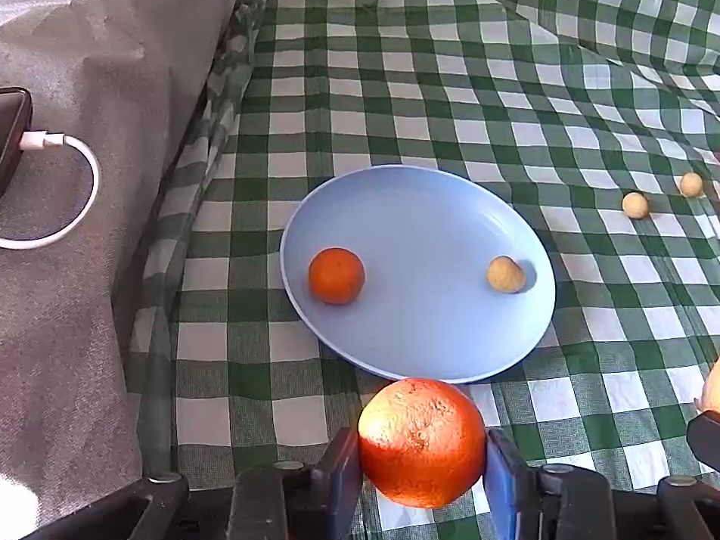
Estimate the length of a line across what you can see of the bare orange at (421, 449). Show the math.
Actual span ≈ 3.4 cm
Opposite edges: (421, 379), (421, 507)
Span in the image = 507 − 379 = 128 px
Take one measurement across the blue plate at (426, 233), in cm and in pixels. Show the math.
Actual span ≈ 19.7 cm
Opposite edges: (281, 266), (553, 280)
Span in the image = √((553 − 281)² + (280 − 266)²) = 272 px
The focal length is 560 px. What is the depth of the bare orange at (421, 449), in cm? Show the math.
Distance from the camera = focal length × actual span / span in the image = 560 × 3.4 / 128 = 14.9 cm
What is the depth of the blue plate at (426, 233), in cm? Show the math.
Distance from the camera = focal length × actual span / span in the image = 560 × 19.7 / 272 = 40.6 cm
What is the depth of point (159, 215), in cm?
37.5
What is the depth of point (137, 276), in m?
0.34
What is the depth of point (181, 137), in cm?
41.8
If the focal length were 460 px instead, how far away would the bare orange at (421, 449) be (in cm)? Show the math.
Distance from the camera = focal length × actual span / span in the image = 460 × 3.4 / 128 = 12.2 cm
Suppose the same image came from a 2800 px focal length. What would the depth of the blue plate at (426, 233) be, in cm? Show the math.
Distance from the camera = focal length × actual span / span in the image = 2800 × 19.7 / 272 = 202.8 cm
